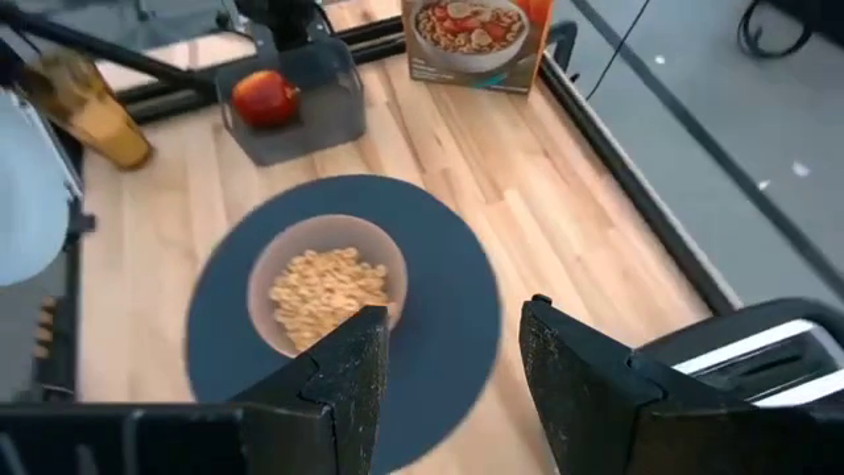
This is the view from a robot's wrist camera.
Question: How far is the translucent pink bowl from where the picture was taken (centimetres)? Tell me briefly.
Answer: Roughly 51.0 cm.

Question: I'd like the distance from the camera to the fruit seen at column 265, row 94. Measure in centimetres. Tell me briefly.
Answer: Roughly 60.5 cm from the viewpoint.

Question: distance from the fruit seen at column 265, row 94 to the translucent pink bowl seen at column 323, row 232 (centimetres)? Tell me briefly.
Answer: Just about 24.5 cm.

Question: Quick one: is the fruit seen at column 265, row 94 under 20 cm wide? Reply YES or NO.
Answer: YES

